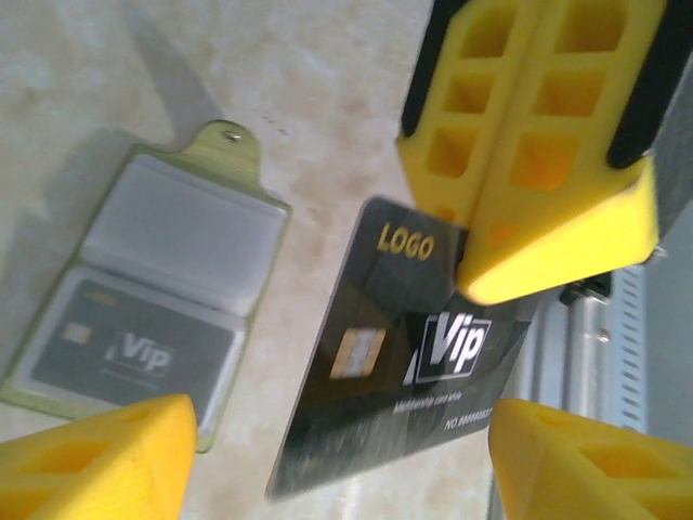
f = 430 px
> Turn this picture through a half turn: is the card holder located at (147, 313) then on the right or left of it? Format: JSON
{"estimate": "right"}
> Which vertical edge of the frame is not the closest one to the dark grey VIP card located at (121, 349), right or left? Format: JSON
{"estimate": "right"}
